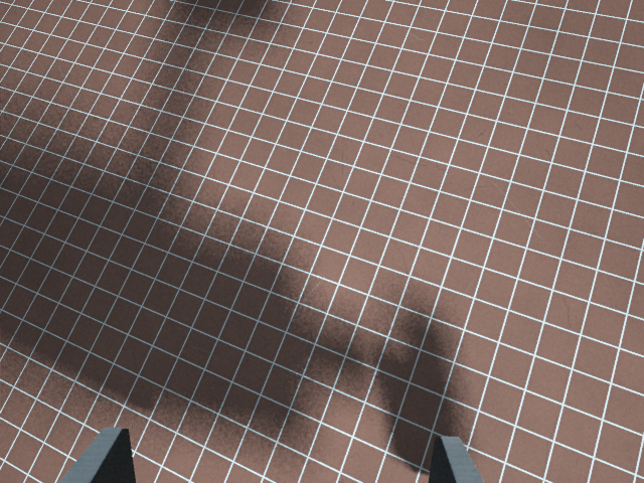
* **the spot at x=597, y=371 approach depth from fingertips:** 1.8cm
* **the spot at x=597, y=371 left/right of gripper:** right
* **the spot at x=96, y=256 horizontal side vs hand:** left
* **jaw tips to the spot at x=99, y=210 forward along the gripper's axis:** 7.4cm
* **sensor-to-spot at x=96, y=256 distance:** 16.0cm
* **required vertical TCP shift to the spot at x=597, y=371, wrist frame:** 1.5cm up
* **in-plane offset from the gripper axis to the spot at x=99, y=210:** 7.4cm to the left and 4.7cm up
